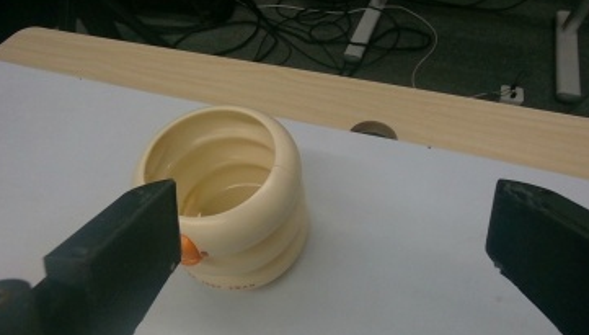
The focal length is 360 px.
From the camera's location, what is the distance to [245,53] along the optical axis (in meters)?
1.475

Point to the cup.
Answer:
[227,205]

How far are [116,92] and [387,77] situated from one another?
1.099 metres

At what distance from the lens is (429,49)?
1390 millimetres

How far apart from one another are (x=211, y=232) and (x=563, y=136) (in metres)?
0.344

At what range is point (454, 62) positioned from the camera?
1.335 m

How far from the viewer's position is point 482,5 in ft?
4.970

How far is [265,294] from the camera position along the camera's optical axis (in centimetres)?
25.6

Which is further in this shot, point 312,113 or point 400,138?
point 312,113

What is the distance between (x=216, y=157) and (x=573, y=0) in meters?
1.874

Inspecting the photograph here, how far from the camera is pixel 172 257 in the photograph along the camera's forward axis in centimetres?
8.7

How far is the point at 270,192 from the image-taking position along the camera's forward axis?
192 mm

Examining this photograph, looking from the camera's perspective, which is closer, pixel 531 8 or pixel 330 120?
pixel 330 120

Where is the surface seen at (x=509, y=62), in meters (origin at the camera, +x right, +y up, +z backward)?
(0.805, 0.390, -1.309)

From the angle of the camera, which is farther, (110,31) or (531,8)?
(531,8)

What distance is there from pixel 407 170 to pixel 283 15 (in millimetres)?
1473

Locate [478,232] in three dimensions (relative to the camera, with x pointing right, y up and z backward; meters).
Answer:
(0.141, -0.050, -0.267)

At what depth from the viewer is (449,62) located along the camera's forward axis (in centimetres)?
133.7
